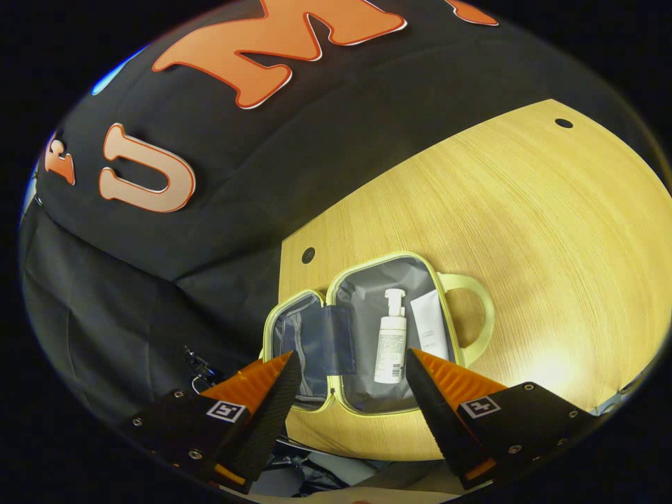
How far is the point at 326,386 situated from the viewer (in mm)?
373

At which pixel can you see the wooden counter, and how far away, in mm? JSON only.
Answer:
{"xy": [527, 231], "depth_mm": 286}

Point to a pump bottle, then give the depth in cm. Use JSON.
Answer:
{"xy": [390, 339], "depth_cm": 33.3}

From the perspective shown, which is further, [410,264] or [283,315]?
[283,315]

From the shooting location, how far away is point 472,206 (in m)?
0.382

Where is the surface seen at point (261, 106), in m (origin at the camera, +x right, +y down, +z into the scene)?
(-0.139, -0.302, 0.311)

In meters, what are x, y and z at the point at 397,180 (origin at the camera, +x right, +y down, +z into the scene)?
(0.160, -0.214, 0.545)

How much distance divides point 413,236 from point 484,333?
26.9cm

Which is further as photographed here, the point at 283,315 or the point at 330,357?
the point at 283,315

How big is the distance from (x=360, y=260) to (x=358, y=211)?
0.162 metres

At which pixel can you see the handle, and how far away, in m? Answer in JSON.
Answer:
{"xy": [475, 318], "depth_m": 0.300}

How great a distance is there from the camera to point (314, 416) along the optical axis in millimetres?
407

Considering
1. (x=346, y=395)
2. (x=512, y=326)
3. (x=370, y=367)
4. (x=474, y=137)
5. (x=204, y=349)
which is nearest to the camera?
(x=512, y=326)

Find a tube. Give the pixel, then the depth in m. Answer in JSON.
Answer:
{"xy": [430, 325], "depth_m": 0.300}

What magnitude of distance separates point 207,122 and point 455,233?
1.764 feet

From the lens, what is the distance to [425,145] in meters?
0.475

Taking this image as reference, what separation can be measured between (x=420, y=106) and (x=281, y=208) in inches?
17.43

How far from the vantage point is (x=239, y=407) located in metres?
0.067

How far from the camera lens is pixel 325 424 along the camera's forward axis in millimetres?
379

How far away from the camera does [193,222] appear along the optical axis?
1.653 ft

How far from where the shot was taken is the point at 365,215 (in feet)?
1.887
